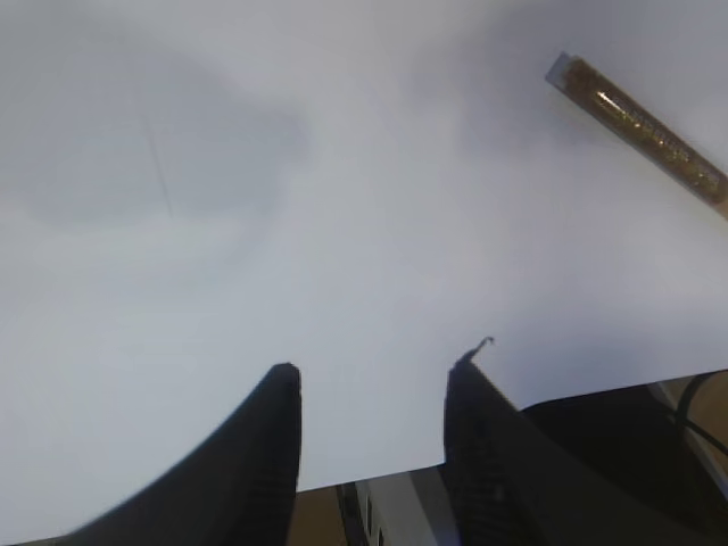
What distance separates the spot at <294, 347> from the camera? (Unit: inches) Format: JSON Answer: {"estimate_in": 10.4}
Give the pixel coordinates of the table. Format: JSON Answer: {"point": [341, 229]}
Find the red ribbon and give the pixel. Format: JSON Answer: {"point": null}
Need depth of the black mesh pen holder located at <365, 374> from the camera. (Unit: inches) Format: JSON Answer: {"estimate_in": null}
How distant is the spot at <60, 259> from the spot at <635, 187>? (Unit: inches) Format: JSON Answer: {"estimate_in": 10.3}
